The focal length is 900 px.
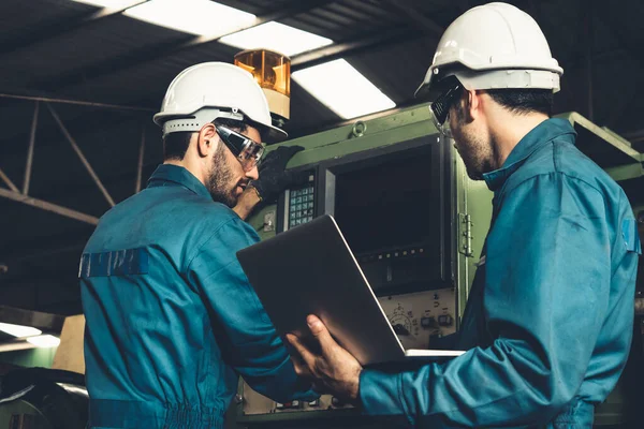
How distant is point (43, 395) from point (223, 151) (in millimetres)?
1193

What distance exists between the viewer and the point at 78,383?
3152 millimetres

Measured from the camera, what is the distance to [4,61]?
735 centimetres

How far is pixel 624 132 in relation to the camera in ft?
23.7

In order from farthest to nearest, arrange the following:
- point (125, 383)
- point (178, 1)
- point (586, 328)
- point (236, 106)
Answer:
1. point (178, 1)
2. point (236, 106)
3. point (125, 383)
4. point (586, 328)

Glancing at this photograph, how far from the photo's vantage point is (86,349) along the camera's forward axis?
7.39 ft

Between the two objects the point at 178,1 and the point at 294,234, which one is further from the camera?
the point at 178,1

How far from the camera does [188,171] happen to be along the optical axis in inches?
95.3

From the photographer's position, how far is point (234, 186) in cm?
252

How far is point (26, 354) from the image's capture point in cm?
1077

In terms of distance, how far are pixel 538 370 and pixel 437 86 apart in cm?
77

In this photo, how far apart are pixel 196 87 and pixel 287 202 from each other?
1.84 ft

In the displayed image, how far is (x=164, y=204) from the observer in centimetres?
224

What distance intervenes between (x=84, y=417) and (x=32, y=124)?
196 inches

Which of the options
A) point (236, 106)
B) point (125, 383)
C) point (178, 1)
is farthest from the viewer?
point (178, 1)

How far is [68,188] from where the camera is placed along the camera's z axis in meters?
10.0

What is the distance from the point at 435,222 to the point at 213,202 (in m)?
0.64

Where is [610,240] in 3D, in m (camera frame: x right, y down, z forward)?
(0.56, 0.05, 1.75)

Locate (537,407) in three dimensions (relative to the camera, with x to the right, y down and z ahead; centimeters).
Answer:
(38, 34, 160)

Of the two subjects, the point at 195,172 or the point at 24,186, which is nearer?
the point at 195,172

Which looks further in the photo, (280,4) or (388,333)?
(280,4)

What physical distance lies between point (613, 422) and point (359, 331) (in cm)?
112

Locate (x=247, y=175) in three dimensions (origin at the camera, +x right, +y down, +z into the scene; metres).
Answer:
(-0.21, -0.11, 2.55)
